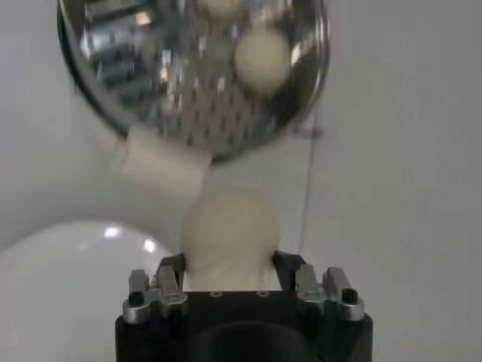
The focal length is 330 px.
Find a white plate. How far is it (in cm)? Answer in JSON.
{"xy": [47, 276], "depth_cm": 43.1}
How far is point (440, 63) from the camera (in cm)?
72.8
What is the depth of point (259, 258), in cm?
23.3
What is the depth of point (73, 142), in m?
0.46
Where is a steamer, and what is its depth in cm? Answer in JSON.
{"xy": [154, 89], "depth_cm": 36.9}
